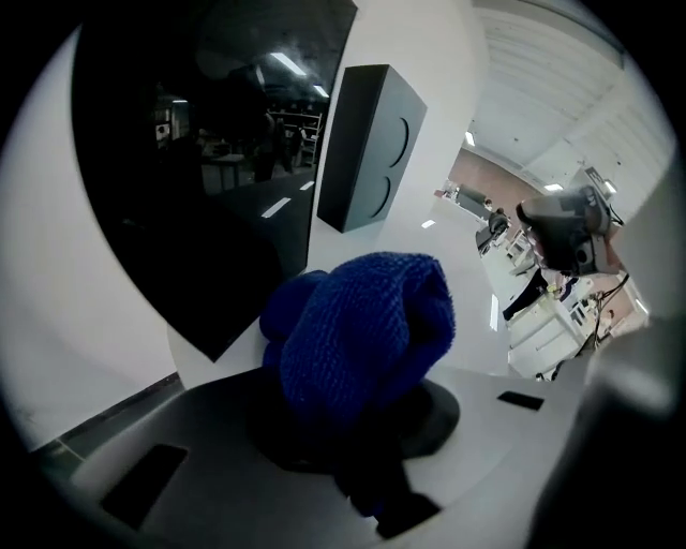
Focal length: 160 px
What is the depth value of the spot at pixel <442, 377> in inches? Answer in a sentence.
Its depth is about 4.7 in.
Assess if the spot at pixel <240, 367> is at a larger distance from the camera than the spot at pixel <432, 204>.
no
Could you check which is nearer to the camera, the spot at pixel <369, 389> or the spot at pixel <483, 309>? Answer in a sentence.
The spot at pixel <369, 389> is nearer.
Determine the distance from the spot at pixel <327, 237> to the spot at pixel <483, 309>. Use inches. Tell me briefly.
Around 10.7 in.
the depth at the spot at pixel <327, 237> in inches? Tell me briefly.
9.8 in from the camera.
